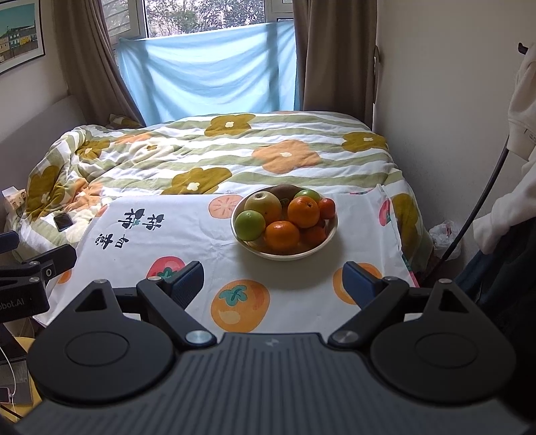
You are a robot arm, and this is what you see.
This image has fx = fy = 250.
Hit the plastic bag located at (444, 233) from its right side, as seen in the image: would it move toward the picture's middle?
yes
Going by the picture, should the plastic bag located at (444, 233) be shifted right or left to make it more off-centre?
right
